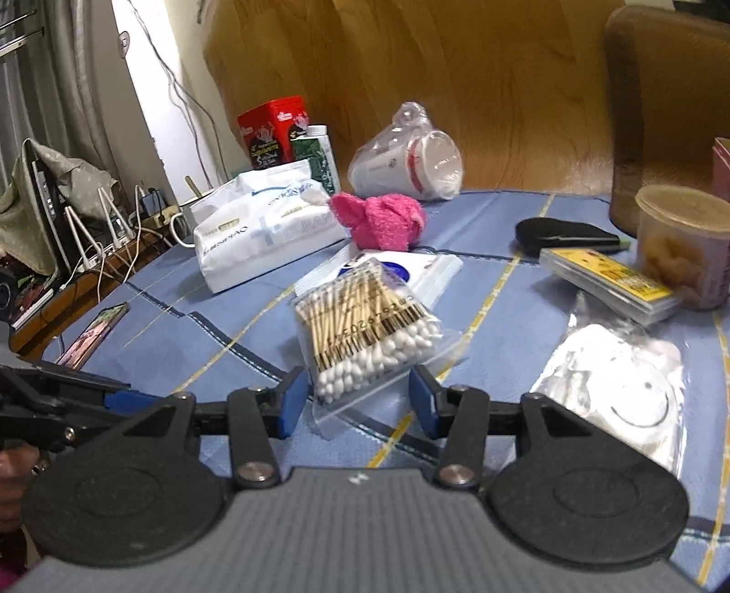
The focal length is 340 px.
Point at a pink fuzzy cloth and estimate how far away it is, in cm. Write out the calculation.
Location: (381, 221)
Edge pixels: (337, 220), (425, 223)
Span in the image = √((425 - 337)² + (223 - 220)²) = 88 px
Physical span ≈ 7.7 cm
Depth = focal length · physical span / span in the image = 340 · 7.7 / 88 = 29.8 cm
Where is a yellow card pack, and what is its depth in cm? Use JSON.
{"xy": [607, 283], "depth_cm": 14.4}
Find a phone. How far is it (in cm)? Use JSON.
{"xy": [94, 335], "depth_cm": 34.9}
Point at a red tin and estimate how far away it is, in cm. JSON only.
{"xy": [272, 130], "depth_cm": 46.3}
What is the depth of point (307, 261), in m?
0.318
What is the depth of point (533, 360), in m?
0.154
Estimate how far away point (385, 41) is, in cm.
39.7
